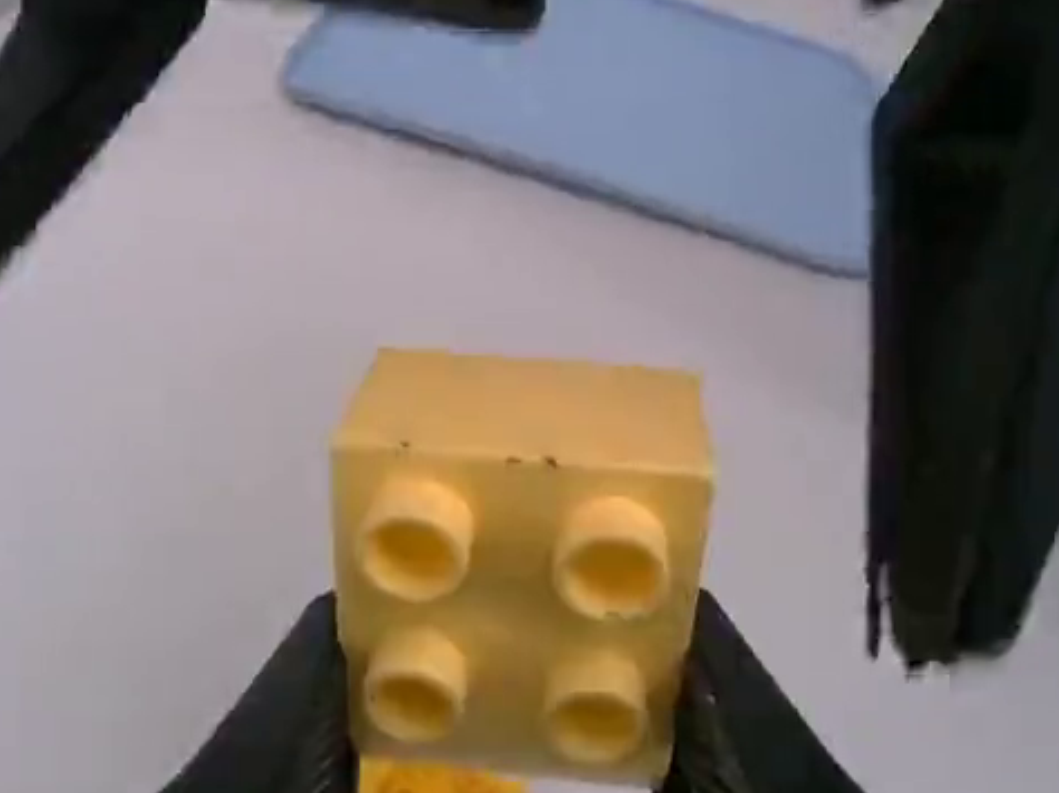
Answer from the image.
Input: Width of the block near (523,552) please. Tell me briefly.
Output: About 1.3 inches.
